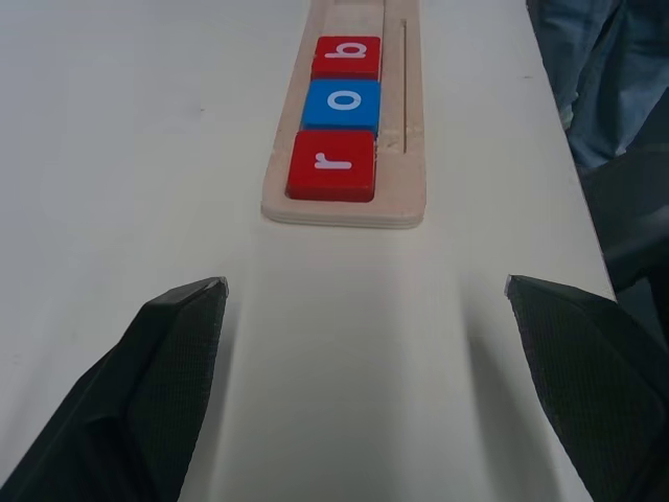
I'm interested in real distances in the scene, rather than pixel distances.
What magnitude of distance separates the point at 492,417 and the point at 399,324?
36 millimetres

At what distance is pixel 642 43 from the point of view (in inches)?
33.89

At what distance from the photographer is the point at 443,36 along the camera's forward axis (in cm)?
21.7

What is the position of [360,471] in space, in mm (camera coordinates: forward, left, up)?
(104, -7, -56)

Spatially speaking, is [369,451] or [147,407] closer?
[147,407]

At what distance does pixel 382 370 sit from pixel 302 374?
2.3 cm

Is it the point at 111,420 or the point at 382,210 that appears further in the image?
the point at 382,210

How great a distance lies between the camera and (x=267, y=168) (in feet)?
0.520

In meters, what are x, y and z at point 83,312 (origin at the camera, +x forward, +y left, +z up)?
(0.134, 0.082, -0.020)

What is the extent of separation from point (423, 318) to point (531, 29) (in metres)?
0.185

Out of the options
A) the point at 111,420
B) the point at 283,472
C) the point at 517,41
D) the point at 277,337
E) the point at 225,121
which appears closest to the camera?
the point at 111,420

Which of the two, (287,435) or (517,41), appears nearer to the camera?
(287,435)

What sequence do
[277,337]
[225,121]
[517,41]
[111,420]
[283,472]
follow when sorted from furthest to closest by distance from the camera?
[517,41]
[225,121]
[277,337]
[283,472]
[111,420]

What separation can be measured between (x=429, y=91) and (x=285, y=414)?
0.507 feet

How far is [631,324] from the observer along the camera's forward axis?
0.071m

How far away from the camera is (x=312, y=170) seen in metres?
0.150

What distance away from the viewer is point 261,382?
118 millimetres

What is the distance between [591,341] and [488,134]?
0.399 feet

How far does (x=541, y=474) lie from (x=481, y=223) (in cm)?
8.0

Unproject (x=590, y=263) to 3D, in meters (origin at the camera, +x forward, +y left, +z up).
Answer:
(0.137, -0.086, -0.003)

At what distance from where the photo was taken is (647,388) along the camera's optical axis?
0.197 ft

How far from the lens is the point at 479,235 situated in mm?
144

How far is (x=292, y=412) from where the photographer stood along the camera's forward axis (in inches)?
4.45
